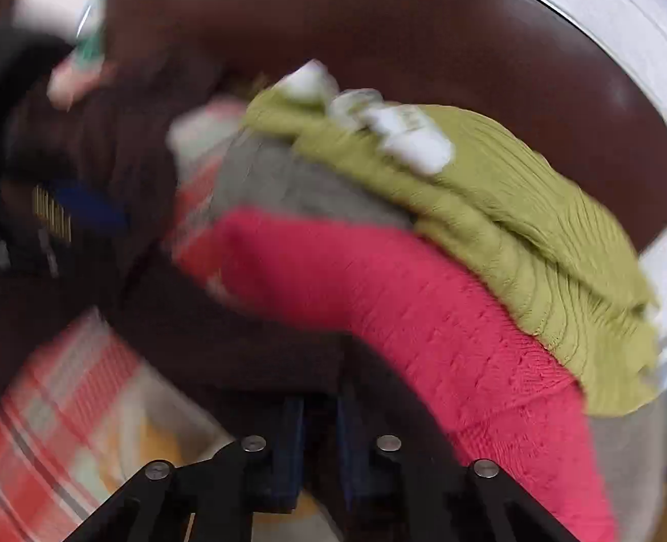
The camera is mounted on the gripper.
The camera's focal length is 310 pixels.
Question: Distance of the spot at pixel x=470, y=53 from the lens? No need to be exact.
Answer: Approximately 9 in.

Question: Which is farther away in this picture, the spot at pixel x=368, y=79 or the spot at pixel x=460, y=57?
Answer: The spot at pixel x=368, y=79.

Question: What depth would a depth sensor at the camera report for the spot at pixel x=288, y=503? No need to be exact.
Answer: Approximately 2 in.

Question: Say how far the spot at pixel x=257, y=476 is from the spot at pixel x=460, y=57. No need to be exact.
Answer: Approximately 13 in.

